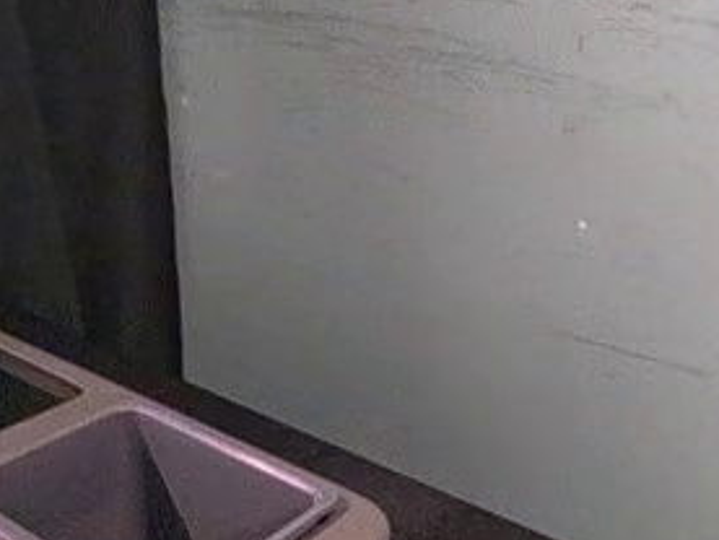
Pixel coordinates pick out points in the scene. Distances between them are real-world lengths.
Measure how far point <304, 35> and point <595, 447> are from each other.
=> around 0.409 m
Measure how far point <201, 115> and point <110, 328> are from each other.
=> around 0.234 m
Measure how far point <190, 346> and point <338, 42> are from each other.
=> around 0.385 m
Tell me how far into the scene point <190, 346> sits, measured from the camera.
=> around 1.063 m
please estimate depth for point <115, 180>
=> around 0.963 m
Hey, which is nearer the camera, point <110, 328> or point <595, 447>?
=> point <595, 447>
